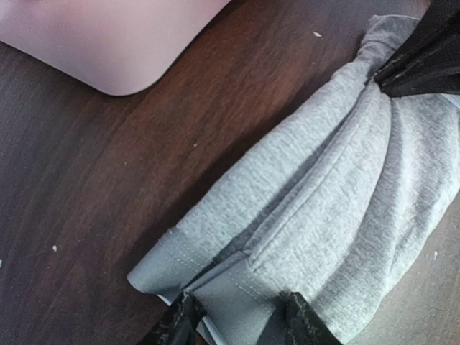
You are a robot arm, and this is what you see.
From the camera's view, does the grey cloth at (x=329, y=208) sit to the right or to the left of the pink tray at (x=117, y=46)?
Right

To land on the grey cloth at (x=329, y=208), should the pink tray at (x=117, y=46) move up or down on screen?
Down

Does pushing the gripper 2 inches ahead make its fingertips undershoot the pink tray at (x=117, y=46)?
No

